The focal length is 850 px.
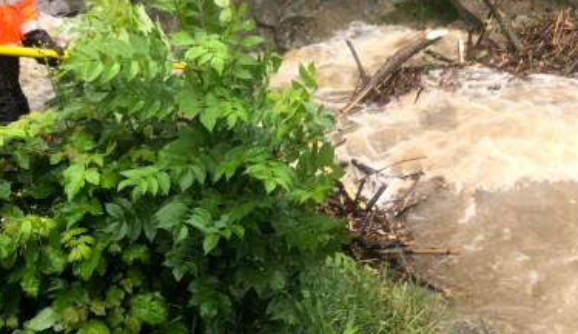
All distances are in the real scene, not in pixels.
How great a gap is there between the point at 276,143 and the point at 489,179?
9.53 feet

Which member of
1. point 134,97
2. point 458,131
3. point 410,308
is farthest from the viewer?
point 458,131

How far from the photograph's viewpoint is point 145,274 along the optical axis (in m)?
2.61

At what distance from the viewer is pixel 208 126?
228cm

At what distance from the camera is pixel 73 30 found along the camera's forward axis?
8.84 feet

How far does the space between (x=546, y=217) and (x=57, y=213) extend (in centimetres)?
302

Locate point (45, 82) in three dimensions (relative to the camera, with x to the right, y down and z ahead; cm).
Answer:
(-242, -84, 827)

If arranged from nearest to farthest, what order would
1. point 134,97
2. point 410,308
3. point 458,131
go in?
1. point 134,97
2. point 410,308
3. point 458,131

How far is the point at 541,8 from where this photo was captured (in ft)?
24.5

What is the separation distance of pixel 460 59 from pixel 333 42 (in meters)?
1.55

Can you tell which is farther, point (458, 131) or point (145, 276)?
point (458, 131)

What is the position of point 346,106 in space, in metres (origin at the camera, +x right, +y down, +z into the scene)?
(0.45, -0.48, 6.68)

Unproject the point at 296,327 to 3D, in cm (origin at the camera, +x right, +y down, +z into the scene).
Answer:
(2, 51, 271)

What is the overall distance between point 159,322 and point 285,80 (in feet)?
17.3

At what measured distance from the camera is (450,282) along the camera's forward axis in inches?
163

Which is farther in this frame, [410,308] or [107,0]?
[410,308]

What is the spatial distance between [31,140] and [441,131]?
376 cm

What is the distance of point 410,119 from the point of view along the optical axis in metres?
6.30

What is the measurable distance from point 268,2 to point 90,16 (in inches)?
244

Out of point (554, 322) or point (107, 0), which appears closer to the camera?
point (107, 0)

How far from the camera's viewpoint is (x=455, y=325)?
348cm

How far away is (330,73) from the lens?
7.70 meters

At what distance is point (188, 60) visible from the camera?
2.48m
